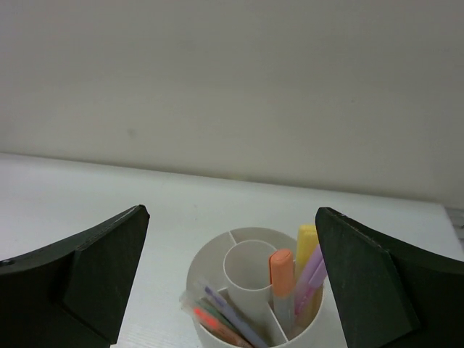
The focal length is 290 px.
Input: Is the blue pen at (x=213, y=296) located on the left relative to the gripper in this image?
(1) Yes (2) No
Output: 1
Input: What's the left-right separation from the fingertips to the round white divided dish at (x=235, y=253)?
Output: Right by 0.7 cm.
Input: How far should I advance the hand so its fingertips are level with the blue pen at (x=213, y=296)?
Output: 1.4 cm.
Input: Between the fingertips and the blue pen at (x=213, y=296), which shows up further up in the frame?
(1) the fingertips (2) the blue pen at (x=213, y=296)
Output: 1
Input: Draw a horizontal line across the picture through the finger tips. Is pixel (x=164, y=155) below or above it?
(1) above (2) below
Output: 1
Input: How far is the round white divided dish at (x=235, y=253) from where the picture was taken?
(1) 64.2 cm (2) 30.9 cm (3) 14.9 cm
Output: 2
